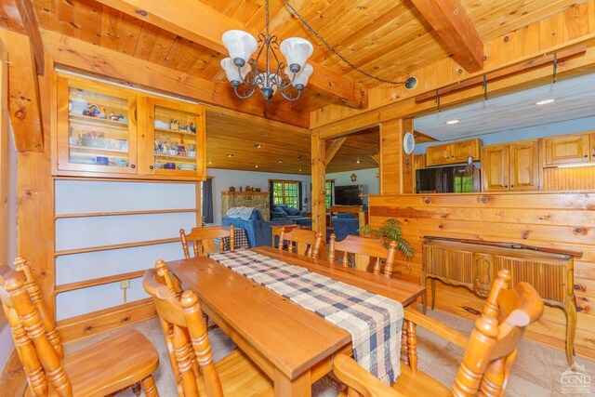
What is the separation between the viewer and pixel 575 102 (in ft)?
9.36

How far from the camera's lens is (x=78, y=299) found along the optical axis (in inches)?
85.8

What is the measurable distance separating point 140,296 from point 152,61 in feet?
7.48

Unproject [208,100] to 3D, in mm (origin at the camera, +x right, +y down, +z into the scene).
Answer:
(-967, -1063, 2660)

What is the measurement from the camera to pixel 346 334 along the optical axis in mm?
840

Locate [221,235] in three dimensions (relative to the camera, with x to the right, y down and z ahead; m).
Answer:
(-0.70, 0.34, 2.26)

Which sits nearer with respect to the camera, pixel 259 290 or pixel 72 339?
pixel 259 290

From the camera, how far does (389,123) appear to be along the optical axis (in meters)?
2.88

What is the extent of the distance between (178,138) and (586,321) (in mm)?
3746

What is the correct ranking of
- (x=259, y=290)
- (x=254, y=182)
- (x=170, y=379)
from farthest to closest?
(x=254, y=182) > (x=170, y=379) > (x=259, y=290)

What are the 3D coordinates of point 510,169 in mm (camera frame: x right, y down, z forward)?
(3474, -469, 3977)

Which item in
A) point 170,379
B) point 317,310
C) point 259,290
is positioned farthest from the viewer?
point 170,379

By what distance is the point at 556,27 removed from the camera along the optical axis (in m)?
1.72

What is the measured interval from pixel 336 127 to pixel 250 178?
234 inches

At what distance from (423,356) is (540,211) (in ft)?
4.75

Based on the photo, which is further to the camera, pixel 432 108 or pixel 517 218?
pixel 432 108

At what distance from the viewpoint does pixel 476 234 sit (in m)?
2.21

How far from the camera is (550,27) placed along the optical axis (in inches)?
68.6

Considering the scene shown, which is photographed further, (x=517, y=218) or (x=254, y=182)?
(x=254, y=182)

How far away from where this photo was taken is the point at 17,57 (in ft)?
4.74

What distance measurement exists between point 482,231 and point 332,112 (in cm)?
219

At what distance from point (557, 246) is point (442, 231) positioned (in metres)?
0.77

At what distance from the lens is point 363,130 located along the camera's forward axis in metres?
3.51
